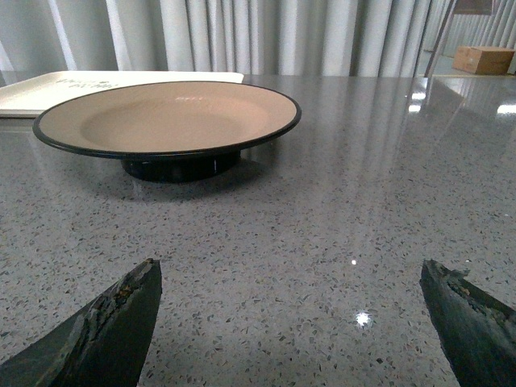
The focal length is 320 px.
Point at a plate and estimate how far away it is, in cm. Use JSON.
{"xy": [158, 126], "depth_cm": 32.8}
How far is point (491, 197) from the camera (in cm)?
24.9
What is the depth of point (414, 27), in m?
0.656
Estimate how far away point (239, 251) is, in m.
0.193
